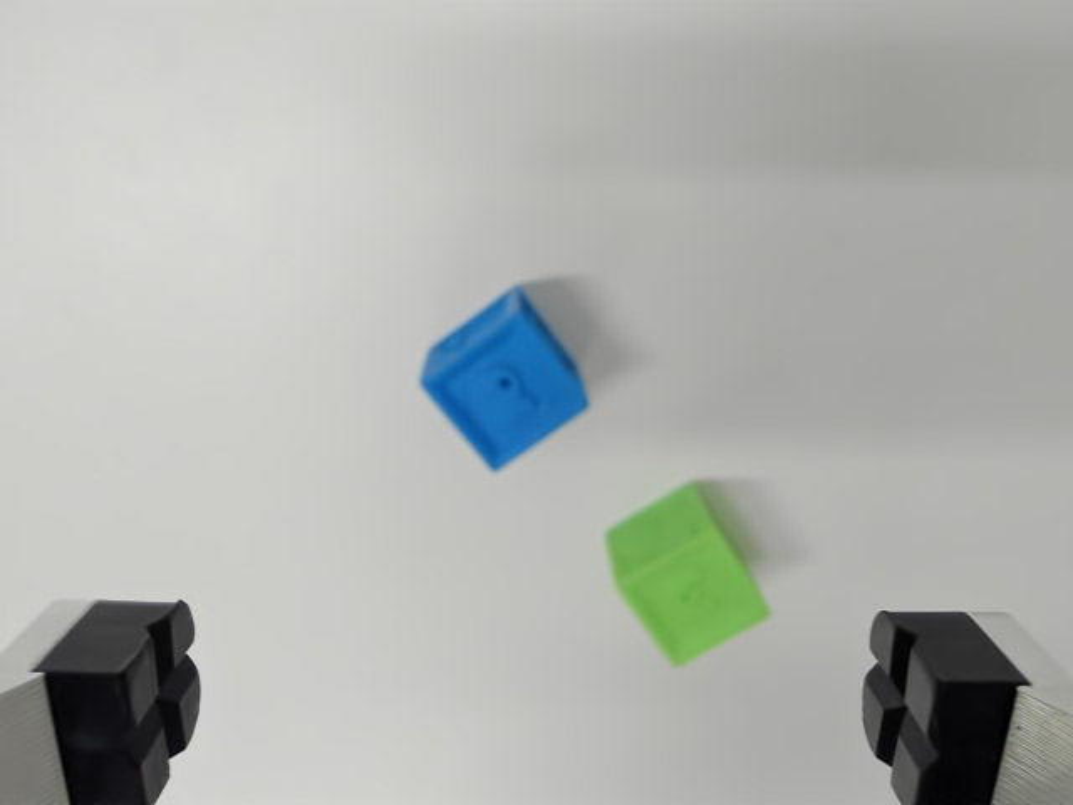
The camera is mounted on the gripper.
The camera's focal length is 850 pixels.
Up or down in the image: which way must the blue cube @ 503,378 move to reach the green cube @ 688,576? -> down
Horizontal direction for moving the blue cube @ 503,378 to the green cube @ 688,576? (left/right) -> right
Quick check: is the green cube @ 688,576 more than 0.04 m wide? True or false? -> true
